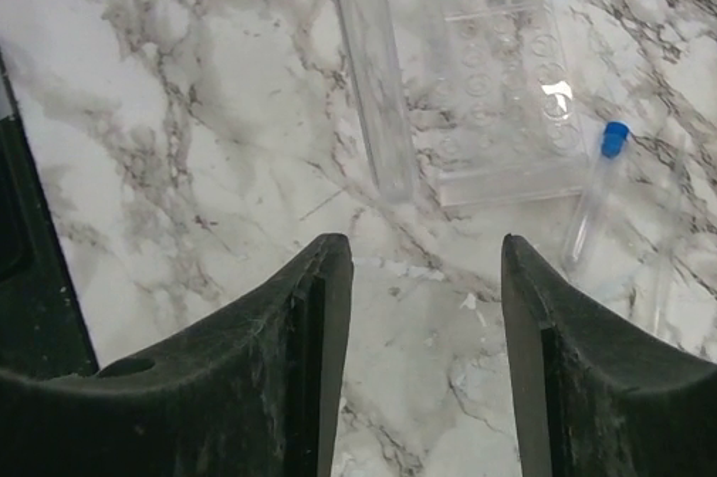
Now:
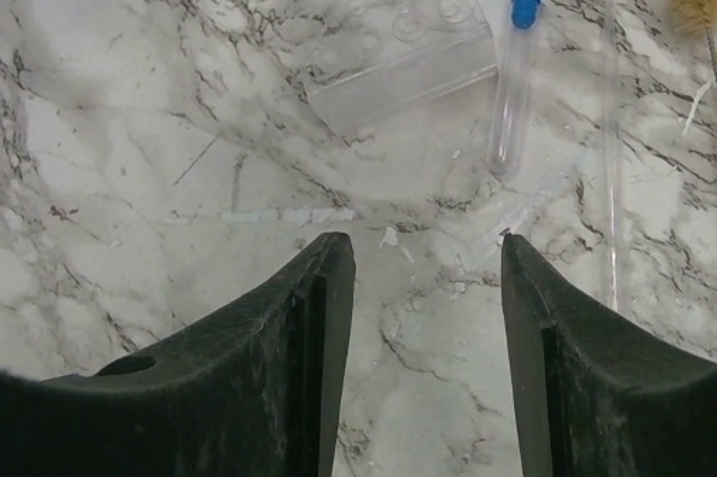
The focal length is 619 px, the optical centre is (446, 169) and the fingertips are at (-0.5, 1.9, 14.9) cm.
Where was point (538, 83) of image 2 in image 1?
[613, 203]
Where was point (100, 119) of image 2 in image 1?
[249, 154]
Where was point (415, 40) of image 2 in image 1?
[521, 150]
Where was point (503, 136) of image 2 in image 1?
[578, 240]
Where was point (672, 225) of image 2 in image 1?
[703, 342]
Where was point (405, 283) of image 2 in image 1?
[475, 342]
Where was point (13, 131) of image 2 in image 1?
[177, 148]
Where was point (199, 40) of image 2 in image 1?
[342, 108]
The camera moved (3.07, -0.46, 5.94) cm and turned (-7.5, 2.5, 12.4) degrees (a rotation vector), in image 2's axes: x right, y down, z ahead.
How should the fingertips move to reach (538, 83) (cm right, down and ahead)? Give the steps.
Match in image 1: (613, 203)
Lens distortion: small
Without the rotation = (613, 203) rotated by (7.5, -2.5, -12.4) degrees = (580, 89)
Disparity in x = 580 - 538 = 42 px
Pixels from centre = 580 - 446 = 134 px
Depth = (focal length · move right - pixels from centre · move ahead) / disparity = (619 · 3.07 - 134 · 5.94) / 42 = (1900.33 - 795.96) / 42 = 1104.37 / 42 = 26.3 cm
Right of the camera = (x - centre x) · depth / focal length = (538 - 446) · 26.3 / 619 = 3.9 cm
Down from the camera = (y - centre y) · depth / focal length = (83 - 169) · 26.3 / 619 = -3.7 cm
From the fingertips = (right, down, depth) - fingertips = (3.9, -3.7, 26.3) - (-0.5, 1.9, 14.9) = (4.4, -5.6, 11.4) cm
Between the fingers? no
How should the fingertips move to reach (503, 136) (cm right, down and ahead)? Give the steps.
Match in image 1: (578, 240)
Lens distortion: small
Without the rotation = (578, 240) rotated by (7.5, -2.5, -12.4) degrees = (553, 132)
Disparity in x = 553 - 503 = 50 px
Pixels from centre = 553 - 446 = 107 px
Depth = (focal length · move right - pixels from centre · move ahead) / disparity = (619 · 3.07 - 107 · 5.94) / 50 = (1900.33 - 635.58) / 50 = 1264.75 / 50 = 25.3 cm
Right of the camera = (x - centre x) · depth / focal length = (503 - 446) · 25.3 / 619 = 2.3 cm
Down from the camera = (y - centre y) · depth / focal length = (136 - 169) · 25.3 / 619 = -1.3 cm
From the fingertips = (right, down, depth) - fingertips = (2.3, -1.3, 25.3) - (-0.5, 1.9, 14.9) = (2.8, -3.2, 10.4) cm
Between the fingers? no
